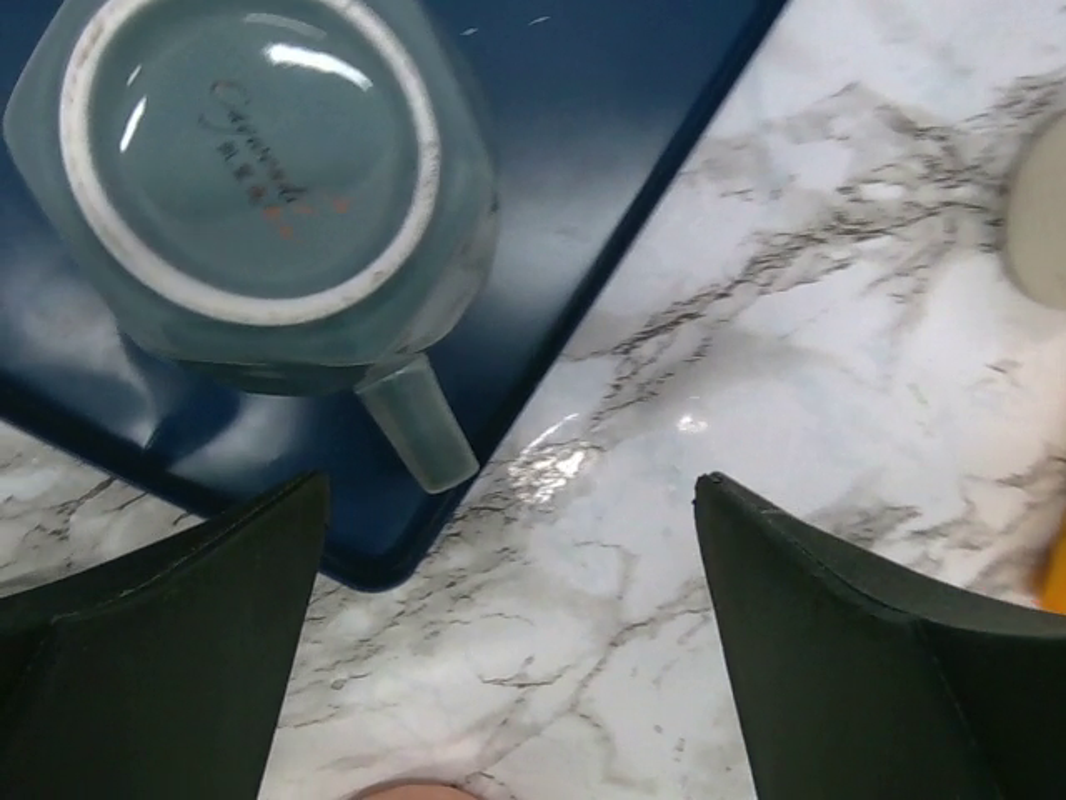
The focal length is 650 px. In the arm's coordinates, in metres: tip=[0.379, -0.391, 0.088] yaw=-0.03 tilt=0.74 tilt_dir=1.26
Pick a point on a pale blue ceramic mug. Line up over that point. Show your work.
Pale blue ceramic mug: at (260, 174)
Going straight down, the gripper lands at: (468, 432)
Gap right in the image ~ -0.042 m
Gap up in the image ~ 0.060 m
Image right, in the arm's axes = (cos(yaw), sin(yaw)) = (cos(-0.03), sin(-0.03)) = (1.000, -0.030)
Image up, in the arm's axes = (-sin(yaw), cos(yaw)) = (0.030, 1.000)
Move = gap right * image right + gap up * image up = -0.042 * (1.000, -0.030) + 0.060 * (0.030, 1.000) = (-0.040, 0.061) m
Goal = tip + move = (0.379, -0.391) + (-0.040, 0.061) = (0.339, -0.330) m
Distance to move = sqrt((-0.040)**2 + 0.061**2) = 0.073 m
Lined up before moving (within 0.02 m)? 0.073 >= 0.02, so no
